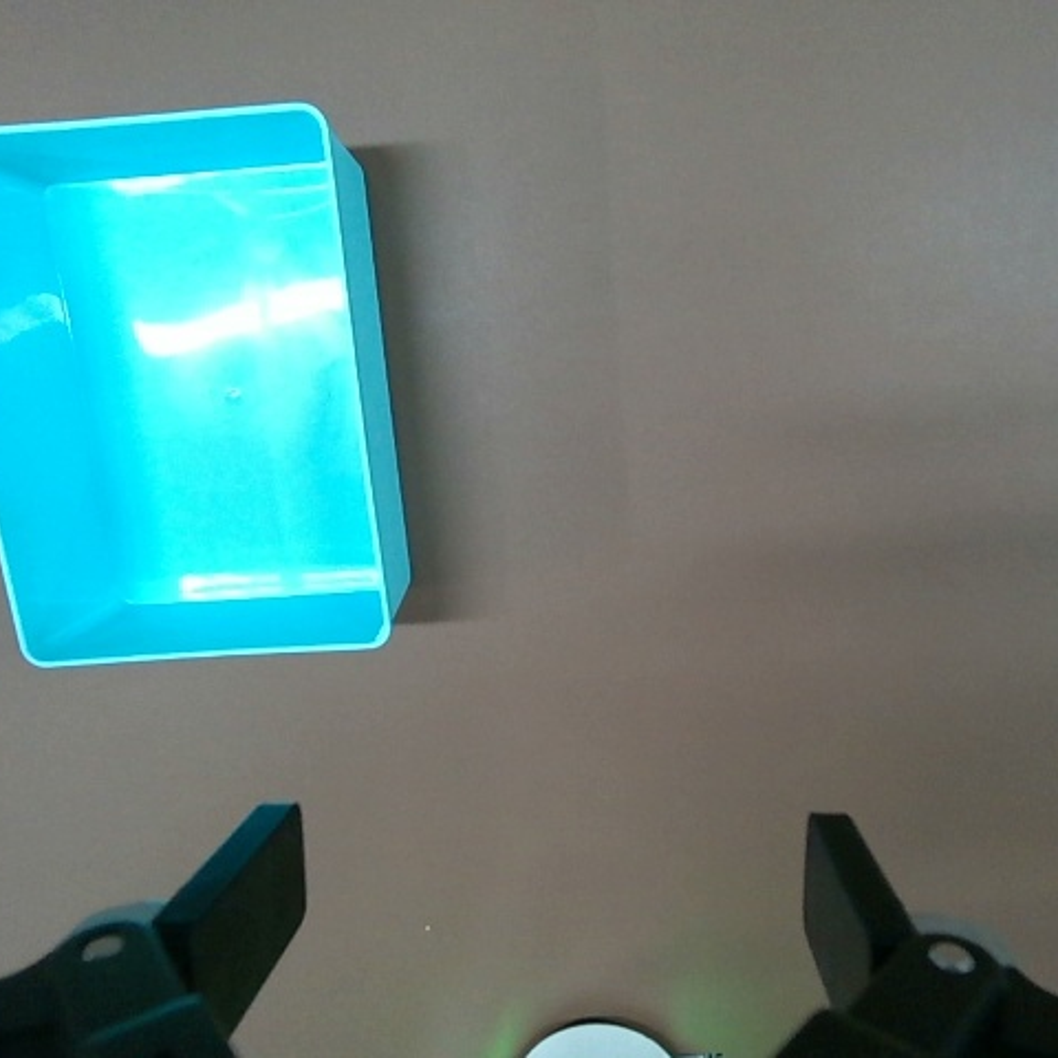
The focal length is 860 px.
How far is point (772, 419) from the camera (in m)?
0.607
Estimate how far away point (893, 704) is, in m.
0.654
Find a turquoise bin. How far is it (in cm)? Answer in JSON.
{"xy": [157, 276], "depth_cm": 58.7}
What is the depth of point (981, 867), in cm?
68.6
